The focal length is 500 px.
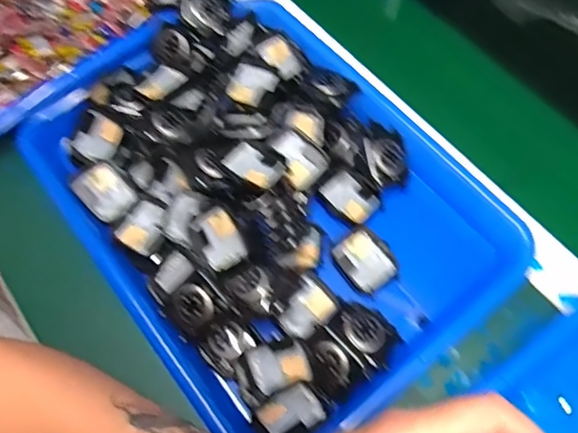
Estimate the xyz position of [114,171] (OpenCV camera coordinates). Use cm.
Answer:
(-13.3, -3.5, 38.5)

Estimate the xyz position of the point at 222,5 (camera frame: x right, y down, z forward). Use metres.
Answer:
(-0.057, -0.183, 0.437)

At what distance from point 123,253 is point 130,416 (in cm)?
13.3

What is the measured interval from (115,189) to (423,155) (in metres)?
0.237

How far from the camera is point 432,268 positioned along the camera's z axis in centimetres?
36.1

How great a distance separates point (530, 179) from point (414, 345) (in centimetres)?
73.1

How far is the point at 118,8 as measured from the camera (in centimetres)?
46.2

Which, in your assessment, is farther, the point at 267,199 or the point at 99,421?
the point at 267,199

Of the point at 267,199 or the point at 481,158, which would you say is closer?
the point at 267,199

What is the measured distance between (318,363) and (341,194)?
0.436 ft

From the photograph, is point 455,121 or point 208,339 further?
point 455,121

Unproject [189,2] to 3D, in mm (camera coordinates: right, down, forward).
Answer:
(-83, -178, 422)

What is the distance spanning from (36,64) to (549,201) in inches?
33.63

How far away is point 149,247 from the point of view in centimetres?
35.4

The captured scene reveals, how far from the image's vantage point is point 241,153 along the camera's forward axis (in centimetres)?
36.4

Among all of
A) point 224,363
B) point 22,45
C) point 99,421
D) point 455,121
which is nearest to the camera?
point 99,421

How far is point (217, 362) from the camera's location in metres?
0.331

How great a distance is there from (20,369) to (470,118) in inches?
34.75

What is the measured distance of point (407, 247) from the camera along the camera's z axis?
0.370 meters

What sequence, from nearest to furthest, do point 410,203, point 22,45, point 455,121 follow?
point 410,203 → point 22,45 → point 455,121

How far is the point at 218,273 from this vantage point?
343 mm

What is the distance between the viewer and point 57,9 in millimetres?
451

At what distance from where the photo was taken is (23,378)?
0.947 ft
